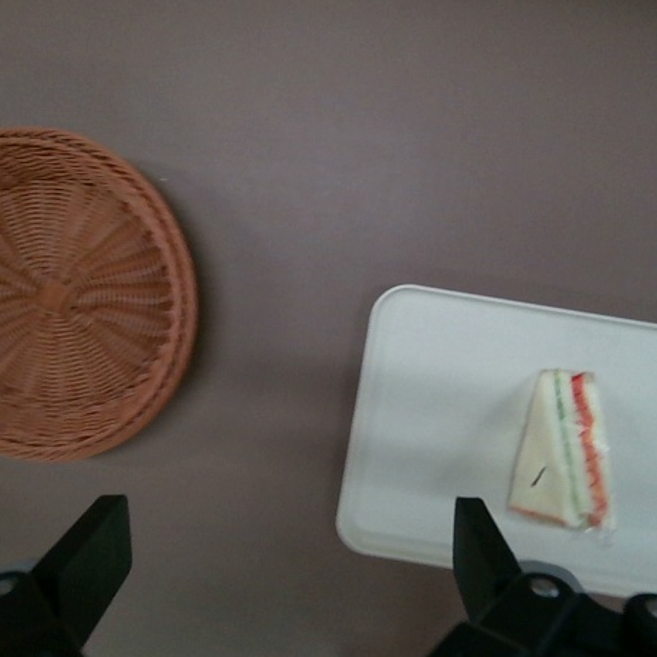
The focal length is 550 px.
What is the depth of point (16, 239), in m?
0.516
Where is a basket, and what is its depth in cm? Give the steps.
Pixel: (41, 297)
Edge pixels: (39, 129), (39, 459)
Span in pixels = 459 - 129 = 330 px
True span ≈ 28.8 cm
Distance from the camera = focal length × true span / span in pixels = 550 × 28.8 / 330 = 48.0 cm
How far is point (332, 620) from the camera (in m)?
0.555
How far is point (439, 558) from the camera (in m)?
0.539
